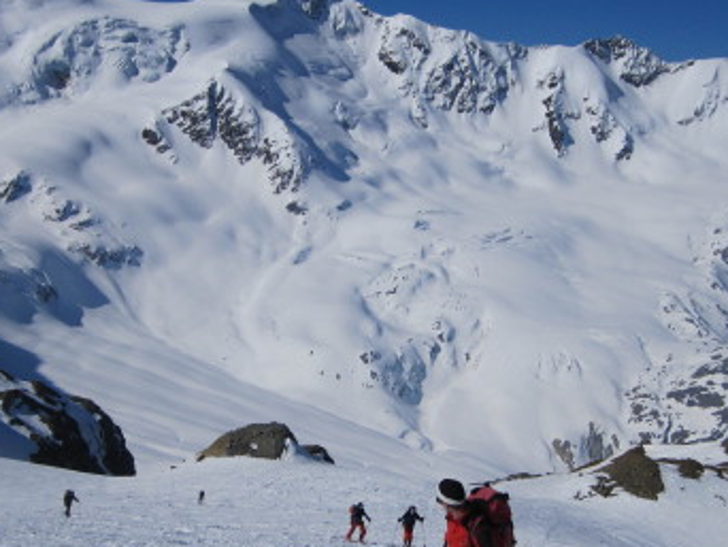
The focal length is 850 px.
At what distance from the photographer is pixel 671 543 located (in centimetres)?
3963

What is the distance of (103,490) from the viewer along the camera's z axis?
129 ft

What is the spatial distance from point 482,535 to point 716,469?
48.4m

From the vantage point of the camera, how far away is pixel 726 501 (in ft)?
147

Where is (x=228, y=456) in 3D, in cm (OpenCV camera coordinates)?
(-992, 1355, 6145)

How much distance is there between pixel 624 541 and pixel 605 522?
9.50ft

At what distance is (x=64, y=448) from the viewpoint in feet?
231

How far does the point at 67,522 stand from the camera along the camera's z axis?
2432 cm

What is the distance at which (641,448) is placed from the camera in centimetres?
5393

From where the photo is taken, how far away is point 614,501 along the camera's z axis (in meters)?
45.7

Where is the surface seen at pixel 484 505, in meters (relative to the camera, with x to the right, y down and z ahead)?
(1.07, 2.07, 7.34)

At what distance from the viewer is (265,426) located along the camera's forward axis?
2604 inches

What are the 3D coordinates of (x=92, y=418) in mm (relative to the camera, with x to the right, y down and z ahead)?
(-24635, 13319, 76583)

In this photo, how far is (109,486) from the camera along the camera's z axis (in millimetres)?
42077

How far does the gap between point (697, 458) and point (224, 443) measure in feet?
114
